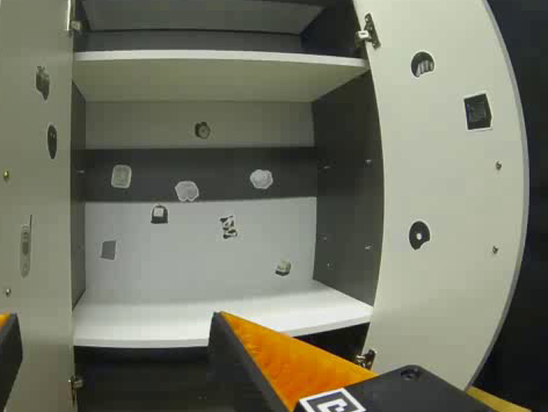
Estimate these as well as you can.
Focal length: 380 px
Operator: Depth estimate for the shoe cabinet at <212, 196>, please.
Robot: About 72.3 centimeters
